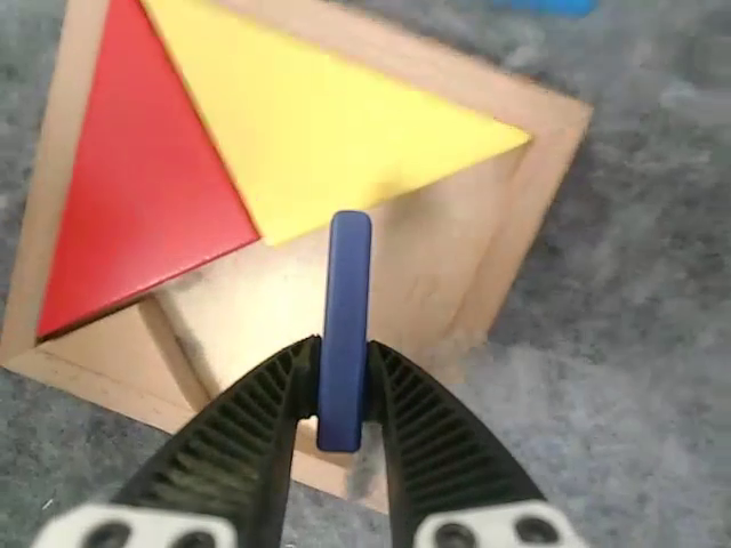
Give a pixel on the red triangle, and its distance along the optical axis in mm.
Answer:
(137, 194), 133 mm

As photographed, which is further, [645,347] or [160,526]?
[645,347]

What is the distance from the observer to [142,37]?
0.13 m

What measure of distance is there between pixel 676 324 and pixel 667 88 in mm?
60

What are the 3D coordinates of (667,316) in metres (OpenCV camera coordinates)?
(0.077, 0.011, 0.137)

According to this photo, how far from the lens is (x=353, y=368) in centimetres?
11.4

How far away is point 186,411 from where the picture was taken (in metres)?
0.14

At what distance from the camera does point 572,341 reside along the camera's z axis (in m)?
0.14

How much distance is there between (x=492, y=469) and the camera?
88 millimetres

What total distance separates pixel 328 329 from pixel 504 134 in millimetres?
61

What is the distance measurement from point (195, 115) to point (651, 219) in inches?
4.60

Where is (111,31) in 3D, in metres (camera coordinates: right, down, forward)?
(-0.065, -0.060, 0.127)

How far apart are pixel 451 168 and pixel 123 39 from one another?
8.7 cm

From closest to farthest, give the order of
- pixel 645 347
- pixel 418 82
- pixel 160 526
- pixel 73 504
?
pixel 160 526
pixel 418 82
pixel 645 347
pixel 73 504

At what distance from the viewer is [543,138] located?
119mm

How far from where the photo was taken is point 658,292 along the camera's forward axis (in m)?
0.14

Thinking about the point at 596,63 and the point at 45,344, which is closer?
the point at 596,63

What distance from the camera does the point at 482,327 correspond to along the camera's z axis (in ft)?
0.43

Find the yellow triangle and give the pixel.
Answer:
(310,127)
